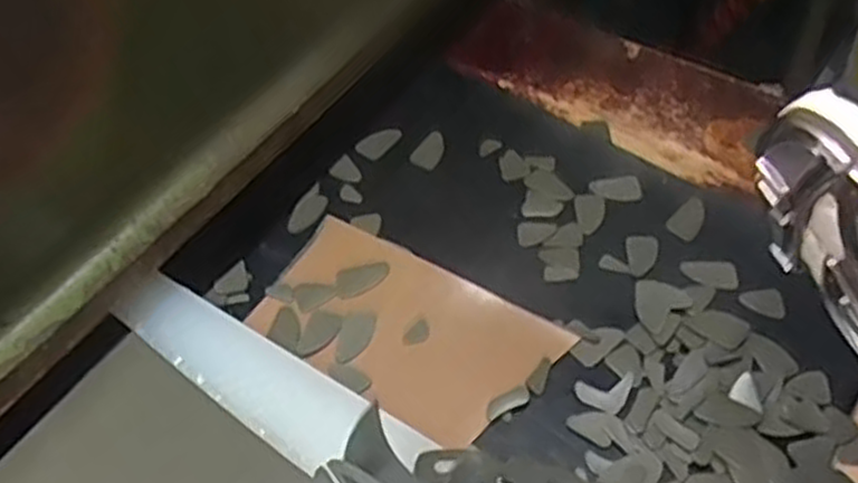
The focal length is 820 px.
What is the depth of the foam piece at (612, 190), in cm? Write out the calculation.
Opposite edges: (590, 190), (640, 184)
Real size ≈ 3.8 cm
Size in pixels = √((640 − 590)² + (190 − 184)²) = 50 px
Distance from the camera = focal length × real size / size in pixels = 820 × 3.8 / 50 = 62.3 cm
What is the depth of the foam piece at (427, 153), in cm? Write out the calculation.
Opposite edges: (441, 133), (413, 164)
Real size ≈ 3.2 cm
Size in pixels = √((441 − 413)² + (164 − 133)²) = 42 px
Distance from the camera = focal length × real size / size in pixels = 820 × 3.2 / 42 = 62.5 cm
